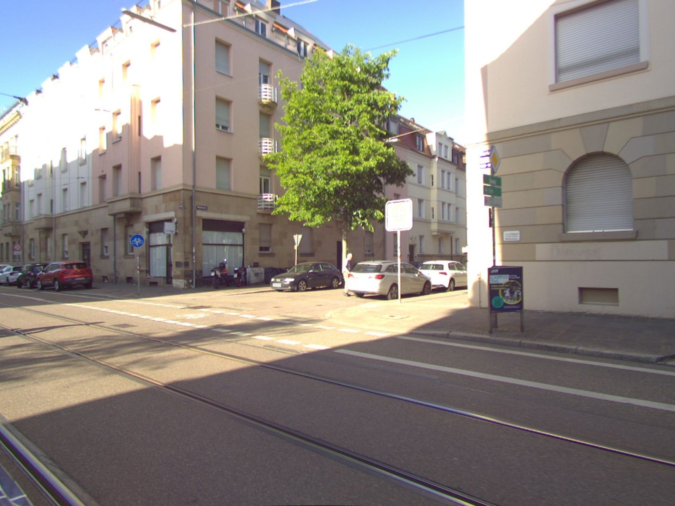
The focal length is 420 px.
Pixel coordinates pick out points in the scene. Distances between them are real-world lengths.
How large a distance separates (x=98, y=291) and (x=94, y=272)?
8.76 m

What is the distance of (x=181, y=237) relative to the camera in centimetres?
2155

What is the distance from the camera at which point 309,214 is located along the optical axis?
22467 millimetres

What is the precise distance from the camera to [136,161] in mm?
24029

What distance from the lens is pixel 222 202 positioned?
23.4 meters

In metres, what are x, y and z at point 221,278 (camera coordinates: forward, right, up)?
(22.03, -6.16, -1.32)

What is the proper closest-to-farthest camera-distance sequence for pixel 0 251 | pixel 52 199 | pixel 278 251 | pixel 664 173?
pixel 664 173 → pixel 278 251 → pixel 52 199 → pixel 0 251

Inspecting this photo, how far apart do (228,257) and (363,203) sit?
8.29 m

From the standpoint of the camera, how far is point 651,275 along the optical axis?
31.3ft

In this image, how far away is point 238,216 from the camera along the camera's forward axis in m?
24.3

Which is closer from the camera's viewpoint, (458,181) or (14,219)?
(14,219)

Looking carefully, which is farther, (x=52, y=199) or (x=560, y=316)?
(x=52, y=199)

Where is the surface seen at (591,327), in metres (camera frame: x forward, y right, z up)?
(8.46, 4.95, -1.40)

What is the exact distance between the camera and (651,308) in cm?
954

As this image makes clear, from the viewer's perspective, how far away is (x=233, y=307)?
43.5 ft

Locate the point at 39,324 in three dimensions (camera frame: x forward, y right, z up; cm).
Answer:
(965, -705, -165)

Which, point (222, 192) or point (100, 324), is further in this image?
point (222, 192)

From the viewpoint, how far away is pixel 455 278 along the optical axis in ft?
67.3

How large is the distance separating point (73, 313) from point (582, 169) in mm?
14204

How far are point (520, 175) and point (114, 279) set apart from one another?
24.7m

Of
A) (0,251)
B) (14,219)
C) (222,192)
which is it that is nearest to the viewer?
(222,192)

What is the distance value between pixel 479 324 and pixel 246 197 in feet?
60.6

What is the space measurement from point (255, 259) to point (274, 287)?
5.49m
